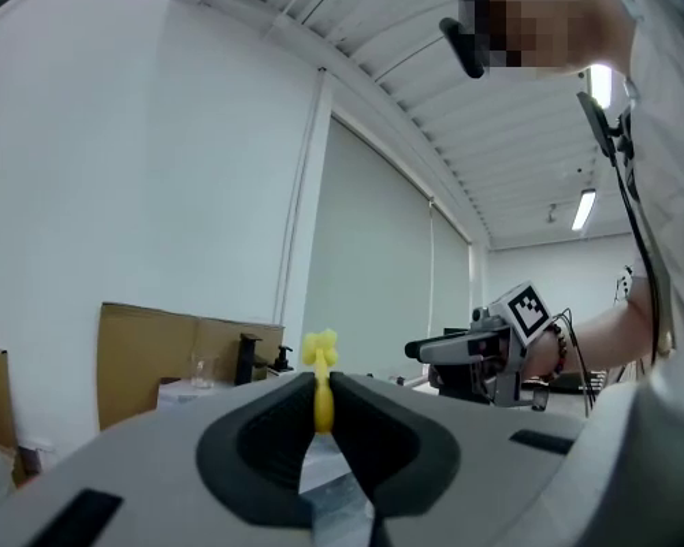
Input: What distance is the brush at x=319, y=384 from the camera at?
Output: 0.101 m
Input: Please report the distance between the lens and the spot at x=168, y=186.
Output: 0.524 m
Input: Check the photo: how much farther is the spot at x=428, y=205 than the spot at x=240, y=354?
Output: 1.913 m
Input: I'd like the distance from the camera to the spot at x=382, y=114.
Output: 1.533 m
Input: What's the as-the-crow-flies distance from the spot at x=200, y=393 to the spot at x=168, y=186?
Output: 0.668 m
Input: The spot at x=456, y=283 from the brush at x=319, y=384, distance?
Output: 3.274 m
Input: distance camera the spot at x=456, y=283
Output: 2.898 m
Input: Determine whether the spot at x=200, y=393 is located at a distance greater than 0.18 m from the camera.
Output: Yes
